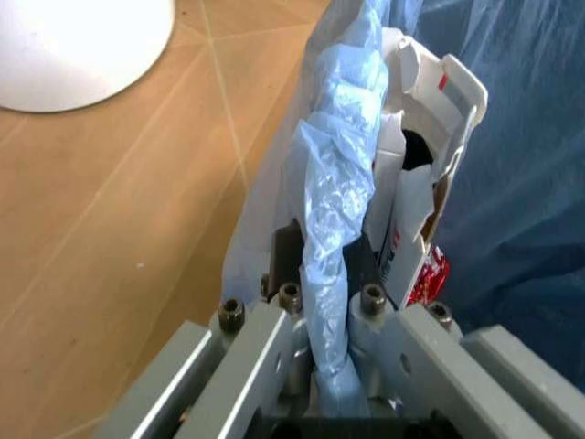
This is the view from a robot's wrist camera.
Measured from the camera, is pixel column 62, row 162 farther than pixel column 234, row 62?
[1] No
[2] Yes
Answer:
1
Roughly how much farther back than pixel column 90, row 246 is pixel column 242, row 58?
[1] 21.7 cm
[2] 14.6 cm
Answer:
2
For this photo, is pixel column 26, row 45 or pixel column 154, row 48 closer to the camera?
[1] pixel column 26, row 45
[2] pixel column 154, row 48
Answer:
1
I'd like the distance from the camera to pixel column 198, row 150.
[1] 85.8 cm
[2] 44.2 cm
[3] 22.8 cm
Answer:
2
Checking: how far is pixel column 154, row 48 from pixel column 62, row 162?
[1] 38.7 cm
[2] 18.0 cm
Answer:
2
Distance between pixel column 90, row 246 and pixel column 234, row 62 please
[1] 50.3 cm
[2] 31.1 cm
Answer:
2
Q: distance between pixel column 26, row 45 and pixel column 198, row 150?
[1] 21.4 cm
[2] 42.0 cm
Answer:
1
